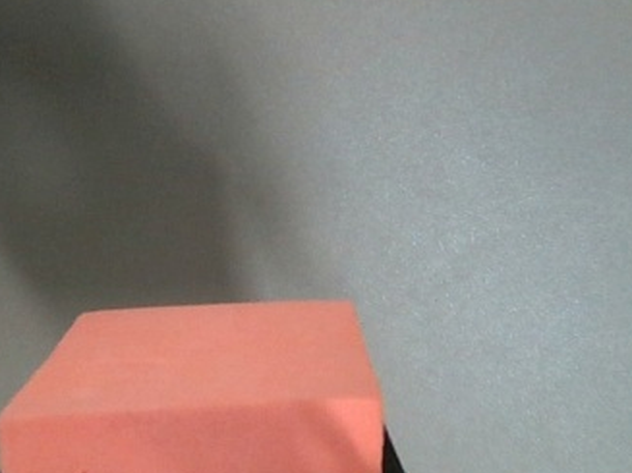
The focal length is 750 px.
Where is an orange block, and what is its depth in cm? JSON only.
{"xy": [190, 450], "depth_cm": 11.6}
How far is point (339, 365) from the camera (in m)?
0.131
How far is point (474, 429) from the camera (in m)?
0.263
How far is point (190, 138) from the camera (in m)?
0.262
